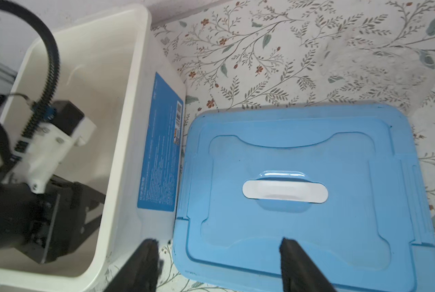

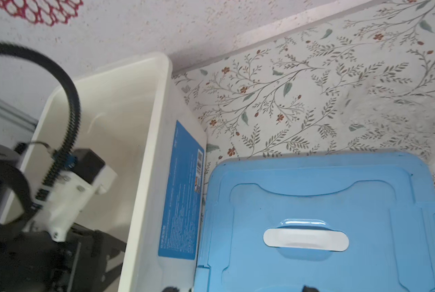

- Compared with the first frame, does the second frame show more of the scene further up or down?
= up
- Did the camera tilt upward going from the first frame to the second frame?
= yes
